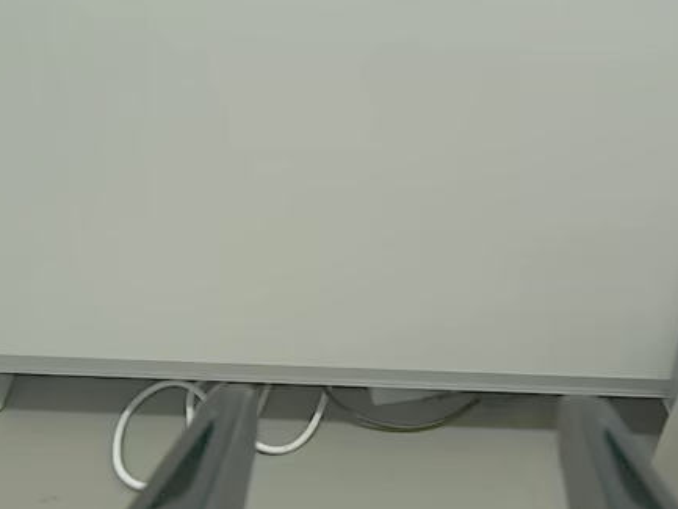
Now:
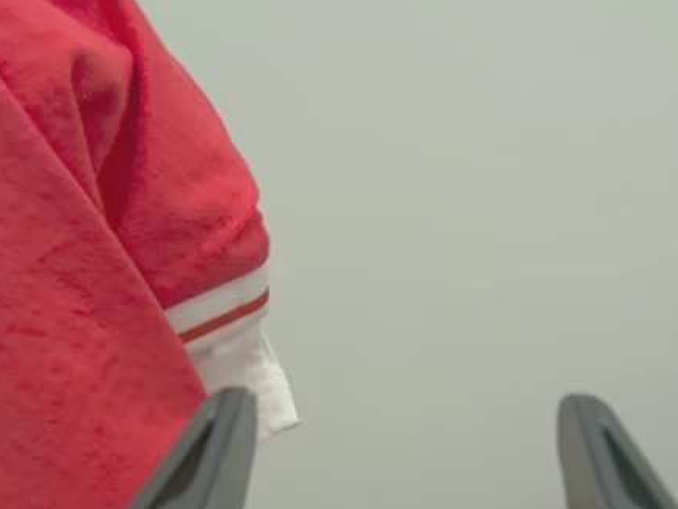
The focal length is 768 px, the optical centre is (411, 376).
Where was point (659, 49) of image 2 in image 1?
out of view
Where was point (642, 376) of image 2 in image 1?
[571, 60]
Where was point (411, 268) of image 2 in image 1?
out of view
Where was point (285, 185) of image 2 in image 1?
out of view
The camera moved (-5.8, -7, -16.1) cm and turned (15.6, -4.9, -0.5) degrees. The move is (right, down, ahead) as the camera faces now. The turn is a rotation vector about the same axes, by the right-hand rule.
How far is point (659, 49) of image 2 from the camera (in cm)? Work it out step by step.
Same point in image 1: out of view, so can't triangulate
Estimated depth ≈ 62.6 cm
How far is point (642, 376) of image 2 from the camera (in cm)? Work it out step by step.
Same point in image 1: (571, 60)
Lens distortion: small
With the camera's turn undone = (571, 60) rotated by (-15.6, 4.9, 0.5) degrees = (629, 283)
Parallax in y = 283 − 376 = -93 px
Pixels from centre = 283 − 376 = -93 px
Depth = (focal length × move down − pixels from centre × move ahead) / parallax = (768 × (-7) − (-93) × (-16.1)) / (-93) = (-5376 − 1497.3) / (-93) = -6873.3 / (-93) = 73.9 cm
